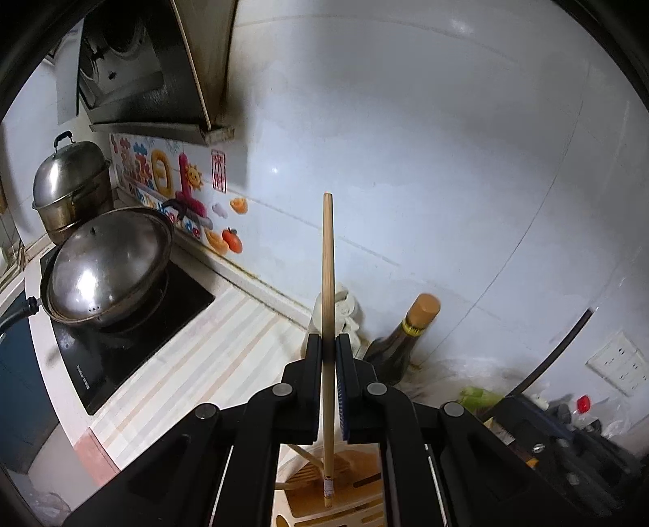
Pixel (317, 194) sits 13 in from the camera.
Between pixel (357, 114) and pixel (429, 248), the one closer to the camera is pixel (357, 114).
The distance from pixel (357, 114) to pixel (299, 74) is 4 in.
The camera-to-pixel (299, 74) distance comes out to 9 in.
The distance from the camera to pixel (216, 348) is 17 in.
